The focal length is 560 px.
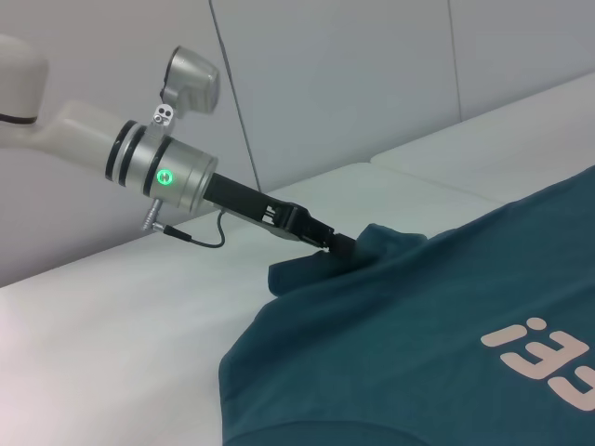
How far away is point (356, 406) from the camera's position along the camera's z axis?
0.386 m

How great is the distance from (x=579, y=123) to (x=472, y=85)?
213 mm

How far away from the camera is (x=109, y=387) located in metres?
0.487

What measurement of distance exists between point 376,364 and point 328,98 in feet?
1.855

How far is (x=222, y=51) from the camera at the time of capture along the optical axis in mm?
816

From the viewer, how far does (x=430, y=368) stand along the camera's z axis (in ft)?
1.329

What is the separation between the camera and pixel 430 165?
0.816 m

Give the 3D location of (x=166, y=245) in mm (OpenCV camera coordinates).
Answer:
(-185, 28, 766)

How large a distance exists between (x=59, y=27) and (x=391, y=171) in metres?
0.485

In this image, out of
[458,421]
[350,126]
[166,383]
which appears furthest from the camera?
[350,126]

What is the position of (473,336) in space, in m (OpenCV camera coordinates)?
(0.129, 0.085, 0.428)

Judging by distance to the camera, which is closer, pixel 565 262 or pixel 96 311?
pixel 565 262

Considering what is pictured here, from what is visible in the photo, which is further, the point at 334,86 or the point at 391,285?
the point at 334,86

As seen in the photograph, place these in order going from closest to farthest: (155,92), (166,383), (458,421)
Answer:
(458,421)
(166,383)
(155,92)

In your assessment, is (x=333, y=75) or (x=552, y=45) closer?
(x=333, y=75)

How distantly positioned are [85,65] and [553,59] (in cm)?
80.7

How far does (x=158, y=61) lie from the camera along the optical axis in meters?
0.783

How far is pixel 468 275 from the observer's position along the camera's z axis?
0.510 metres

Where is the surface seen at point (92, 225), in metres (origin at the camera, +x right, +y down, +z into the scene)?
(-0.301, 0.001, 0.810)

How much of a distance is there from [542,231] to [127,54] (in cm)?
56.6

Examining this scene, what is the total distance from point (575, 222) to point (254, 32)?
51.2 centimetres

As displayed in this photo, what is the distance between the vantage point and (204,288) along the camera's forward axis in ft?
2.035

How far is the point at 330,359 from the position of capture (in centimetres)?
44.1
